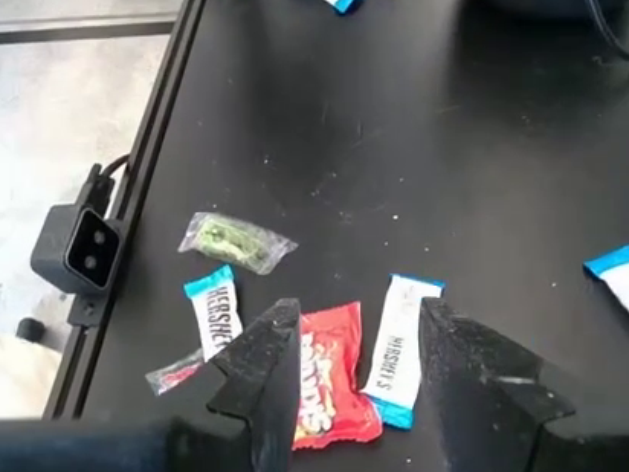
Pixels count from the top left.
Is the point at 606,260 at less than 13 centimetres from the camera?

No

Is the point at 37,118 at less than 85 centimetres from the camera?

No

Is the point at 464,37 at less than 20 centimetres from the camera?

No

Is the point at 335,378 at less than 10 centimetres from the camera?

No

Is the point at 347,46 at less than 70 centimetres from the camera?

Yes

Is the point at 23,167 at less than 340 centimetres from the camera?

Yes

